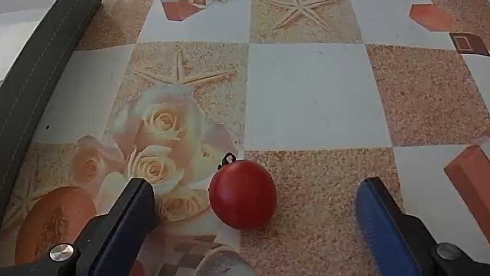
Measured across, the red tomato at (242, 192) comes to 0.9 inches.
Taking depth into account, the red tomato at (242, 192) and the tray at (15, 26) are 8.3 inches apart.
Measured from the camera, the tray is 7.7 inches away.
